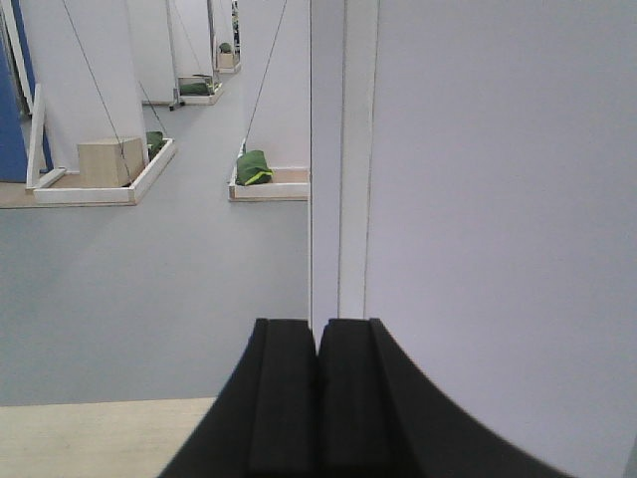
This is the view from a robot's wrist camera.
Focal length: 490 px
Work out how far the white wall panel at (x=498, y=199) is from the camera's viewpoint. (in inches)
Around 20.5 inches.
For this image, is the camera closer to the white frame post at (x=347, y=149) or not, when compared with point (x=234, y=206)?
Yep
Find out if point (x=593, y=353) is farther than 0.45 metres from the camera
Yep
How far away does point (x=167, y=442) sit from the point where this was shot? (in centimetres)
119.7 centimetres, roughly.
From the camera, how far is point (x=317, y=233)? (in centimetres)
51.1 centimetres, roughly.
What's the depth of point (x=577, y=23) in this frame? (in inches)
17.9 inches from the camera.
